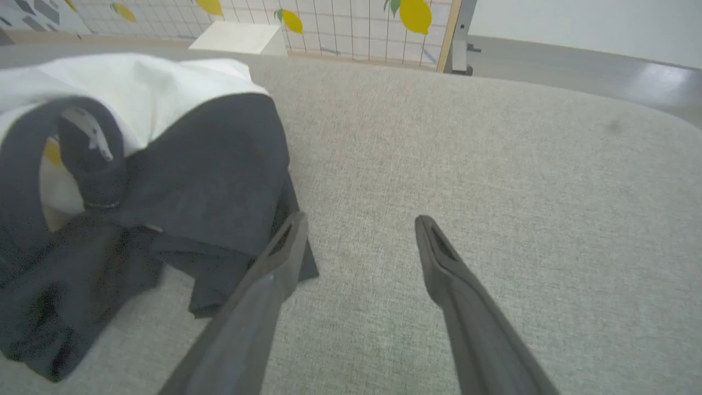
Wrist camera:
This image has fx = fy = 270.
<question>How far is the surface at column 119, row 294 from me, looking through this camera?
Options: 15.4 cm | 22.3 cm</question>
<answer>15.4 cm</answer>
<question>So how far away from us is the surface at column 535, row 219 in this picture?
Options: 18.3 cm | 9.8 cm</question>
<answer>18.3 cm</answer>
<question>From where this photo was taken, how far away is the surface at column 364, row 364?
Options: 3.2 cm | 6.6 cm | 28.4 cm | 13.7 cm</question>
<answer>13.7 cm</answer>
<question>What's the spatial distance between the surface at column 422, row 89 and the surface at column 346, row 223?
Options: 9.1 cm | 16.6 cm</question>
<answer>16.6 cm</answer>
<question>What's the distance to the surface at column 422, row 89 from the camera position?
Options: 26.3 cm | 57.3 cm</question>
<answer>26.3 cm</answer>
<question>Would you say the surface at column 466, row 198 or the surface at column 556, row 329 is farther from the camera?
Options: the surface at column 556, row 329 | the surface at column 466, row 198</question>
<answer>the surface at column 466, row 198</answer>
